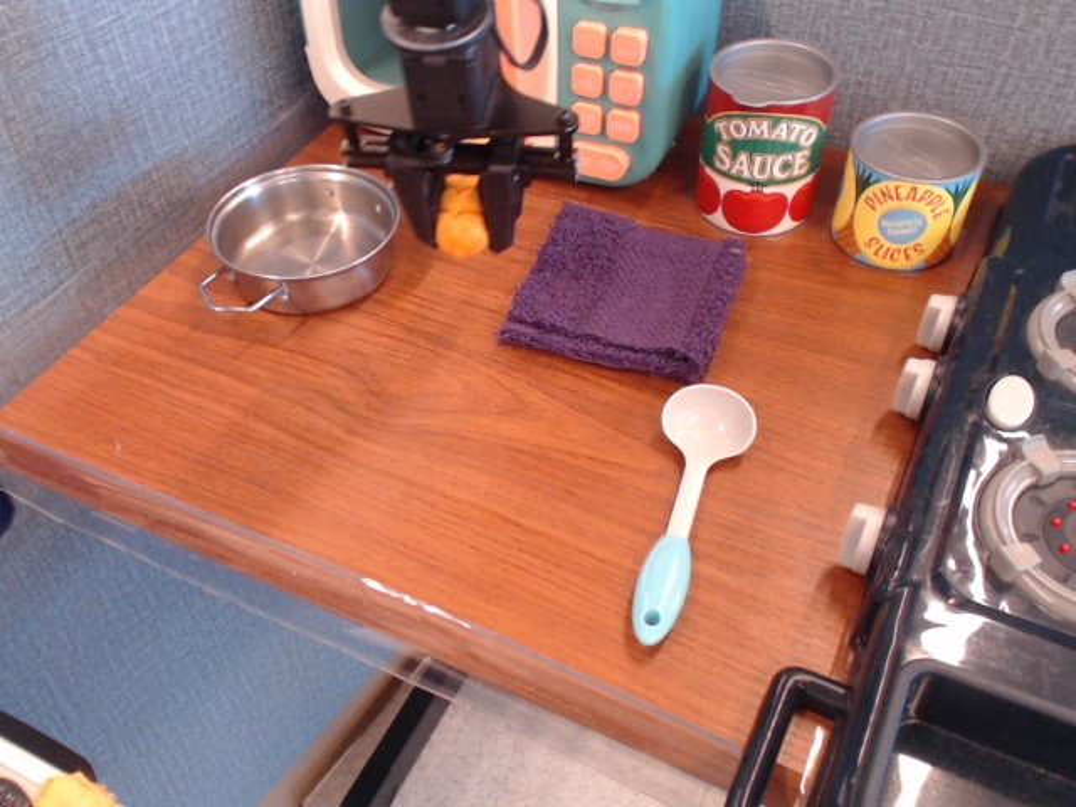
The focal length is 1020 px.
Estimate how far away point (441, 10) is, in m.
0.363
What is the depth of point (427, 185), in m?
0.438
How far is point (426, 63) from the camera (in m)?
0.382
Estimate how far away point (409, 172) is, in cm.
42.3
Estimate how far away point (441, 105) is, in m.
0.397
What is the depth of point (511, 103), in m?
0.415
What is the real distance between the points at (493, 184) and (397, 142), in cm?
4.4
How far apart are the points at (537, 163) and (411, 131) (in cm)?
5.3
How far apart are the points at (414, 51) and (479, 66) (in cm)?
3.1
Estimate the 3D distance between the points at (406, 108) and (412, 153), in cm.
1.9
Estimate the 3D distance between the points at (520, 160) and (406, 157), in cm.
4.7
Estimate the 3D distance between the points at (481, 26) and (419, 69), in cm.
3.0
